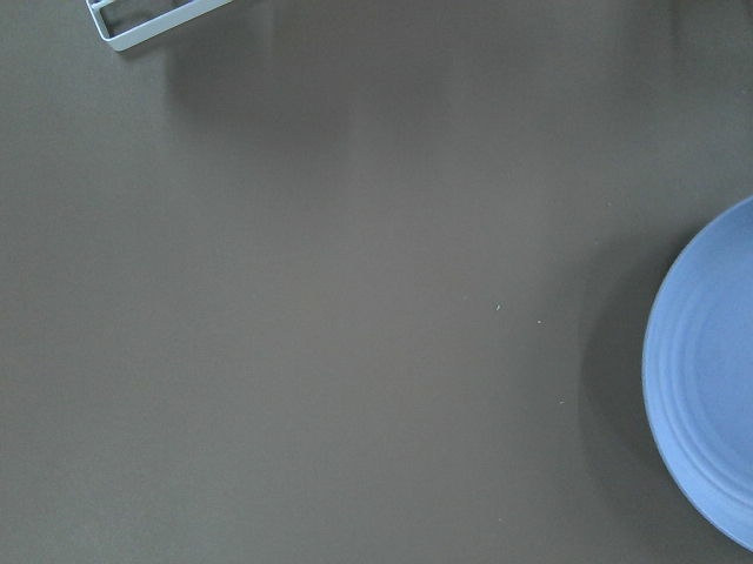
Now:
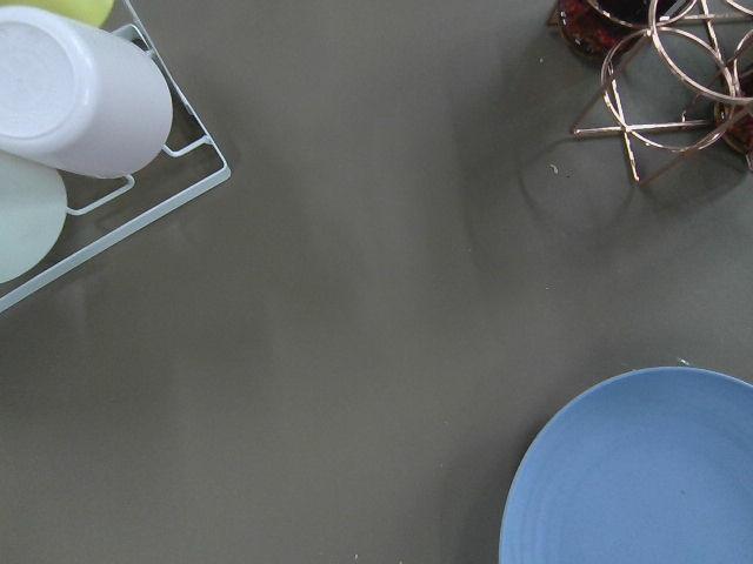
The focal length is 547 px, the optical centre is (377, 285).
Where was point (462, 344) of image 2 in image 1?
[643, 132]
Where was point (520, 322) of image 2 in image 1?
[708, 121]
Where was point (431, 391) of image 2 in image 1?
[601, 172]
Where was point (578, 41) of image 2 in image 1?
out of view
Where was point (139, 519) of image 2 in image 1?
[304, 234]
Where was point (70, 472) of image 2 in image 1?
[245, 180]
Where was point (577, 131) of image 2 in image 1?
out of view
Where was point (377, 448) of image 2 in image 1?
[537, 214]
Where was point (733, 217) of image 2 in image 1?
out of view
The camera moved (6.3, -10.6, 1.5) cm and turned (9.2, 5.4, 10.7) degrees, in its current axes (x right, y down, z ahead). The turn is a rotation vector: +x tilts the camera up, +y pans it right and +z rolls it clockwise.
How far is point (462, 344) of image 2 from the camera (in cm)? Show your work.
Same point in image 1: (643, 132)
Lens distortion: small
Corrected for the turn = (643, 132) rotated by (-9.2, -5.4, -10.7) degrees = (552, 189)
Parallax in y = 189 - 344 = -155 px
Pixels from centre = 189 - 285 = -96 px
Depth = (focal length × move down - pixels from centre × move ahead) / parallax = (547 × (-10.6) - (-96) × 1.5) / (-155) = (-5798.2 - (-144)) / (-155) = -5654.2 / (-155) = 36.5 cm
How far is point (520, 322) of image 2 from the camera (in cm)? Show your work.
Same point in image 1: (708, 121)
Lens distortion: small
Corrected for the turn = (708, 121) rotated by (-9.2, -5.4, -10.7) degrees = (605, 170)
Parallax in y = 170 - 322 = -152 px
Pixels from centre = 170 - 285 = -115 px
Depth = (focal length × move down - pixels from centre × move ahead) / parallax = (547 × (-10.6) - (-115) × 1.5) / (-152) = (-5798.2 - (-172.5)) / (-152) = -5625.7 / (-152) = 37.0 cm
